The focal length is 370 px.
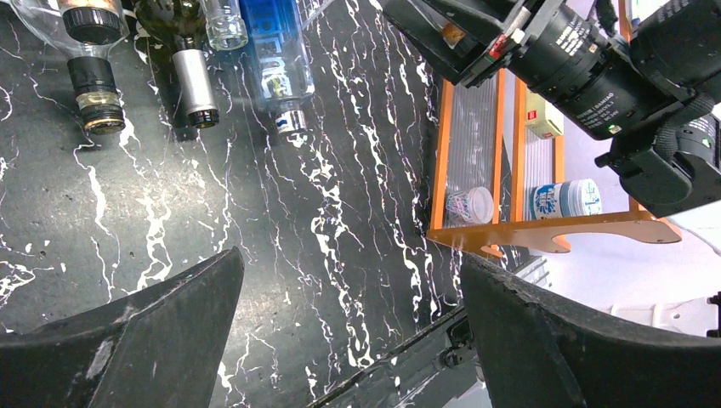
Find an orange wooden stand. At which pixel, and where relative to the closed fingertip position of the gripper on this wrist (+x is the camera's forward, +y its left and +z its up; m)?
(544, 234), offset (0.327, -0.251, -0.017)

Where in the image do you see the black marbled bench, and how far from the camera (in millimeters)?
[255, 221], 423 millimeters

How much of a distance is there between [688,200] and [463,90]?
0.480 m

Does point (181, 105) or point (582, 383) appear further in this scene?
point (181, 105)

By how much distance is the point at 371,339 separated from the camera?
511 mm

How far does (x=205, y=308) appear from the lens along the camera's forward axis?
105mm

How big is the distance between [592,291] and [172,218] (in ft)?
2.775

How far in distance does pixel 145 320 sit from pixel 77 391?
0.018 meters

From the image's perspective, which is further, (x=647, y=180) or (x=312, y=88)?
(x=312, y=88)

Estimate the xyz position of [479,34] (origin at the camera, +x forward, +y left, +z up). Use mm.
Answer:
(246, -85, 117)

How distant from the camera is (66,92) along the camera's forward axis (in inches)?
12.75

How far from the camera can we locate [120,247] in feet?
1.104

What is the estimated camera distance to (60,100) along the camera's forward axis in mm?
321

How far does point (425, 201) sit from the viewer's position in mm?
617

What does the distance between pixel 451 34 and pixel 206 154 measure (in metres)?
0.272

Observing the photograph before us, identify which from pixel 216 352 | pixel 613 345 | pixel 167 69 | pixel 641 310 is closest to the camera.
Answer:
pixel 613 345

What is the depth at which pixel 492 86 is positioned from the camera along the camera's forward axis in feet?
2.559

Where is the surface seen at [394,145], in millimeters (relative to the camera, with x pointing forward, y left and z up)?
(585, -65, 98)

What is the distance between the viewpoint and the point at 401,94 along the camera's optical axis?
2.007 feet
